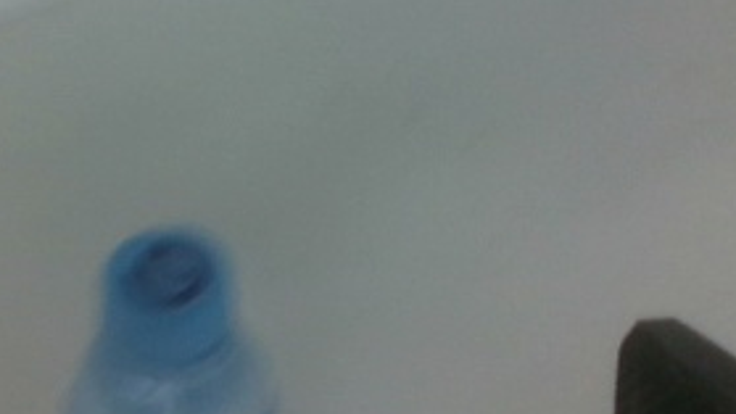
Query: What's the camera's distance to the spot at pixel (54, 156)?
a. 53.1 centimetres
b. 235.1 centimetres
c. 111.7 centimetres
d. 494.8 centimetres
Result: a
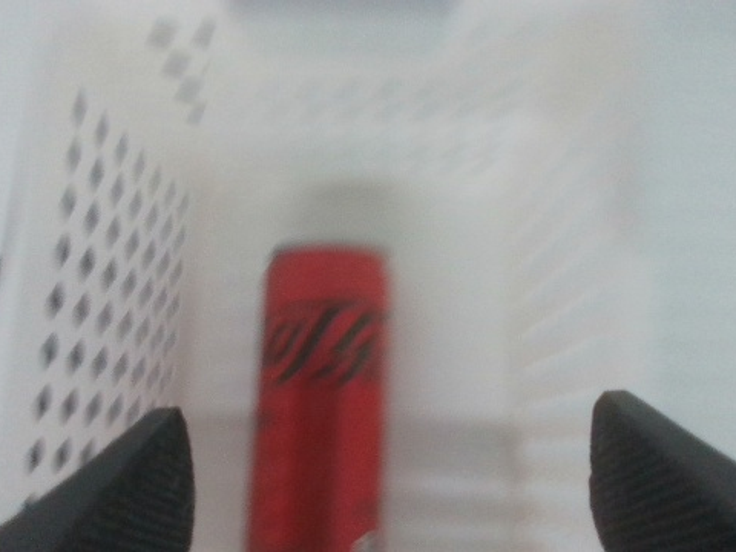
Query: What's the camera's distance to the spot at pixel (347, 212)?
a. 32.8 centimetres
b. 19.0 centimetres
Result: a
